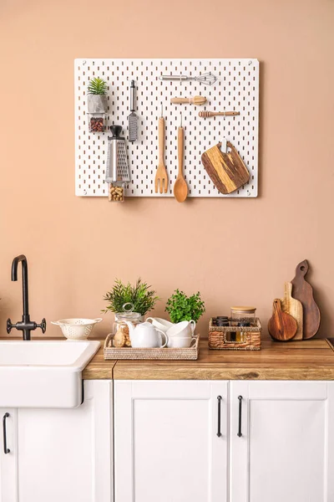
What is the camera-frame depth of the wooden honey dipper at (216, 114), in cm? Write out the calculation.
Edge pixels: (198, 115), (239, 112)
Real size across the line of sight ≈ 17.3 cm
Size in the image = √((239 - 198)² + (115 - 112)²) = 41 px
Focal length ≈ 570 px
Distance = focal length × real size / size in the image = 570 × 17.3 / 41 = 240.5 cm
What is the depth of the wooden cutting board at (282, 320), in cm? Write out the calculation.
Edge pixels: (279, 298), (279, 341)
Real size across the line of sight ≈ 17.3 cm
Size in the image = 341 - 298 = 43 px
Distance = focal length × real size / size in the image = 570 × 17.3 / 43 = 229.3 cm
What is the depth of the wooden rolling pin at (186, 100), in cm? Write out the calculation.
Edge pixels: (170, 100), (207, 100)
Real size across the line of sight ≈ 15.3 cm
Size in the image = 207 - 170 = 37 px
Distance = focal length × real size / size in the image = 570 × 15.3 / 37 = 235.7 cm
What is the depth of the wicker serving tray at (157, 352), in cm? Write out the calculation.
Edge pixels: (103, 346), (198, 346)
Real size across the line of sight ≈ 33.5 cm
Size in the image = 198 - 103 = 95 px
Distance = focal length × real size / size in the image = 570 × 33.5 / 95 = 201.0 cm
